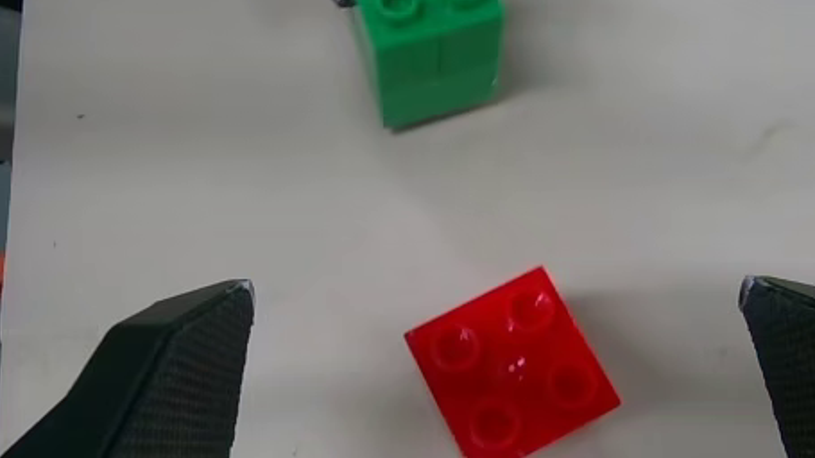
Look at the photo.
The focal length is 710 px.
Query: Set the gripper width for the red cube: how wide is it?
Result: Somewhere near 2.9 cm.
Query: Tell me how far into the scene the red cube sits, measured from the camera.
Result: About 12.6 cm.
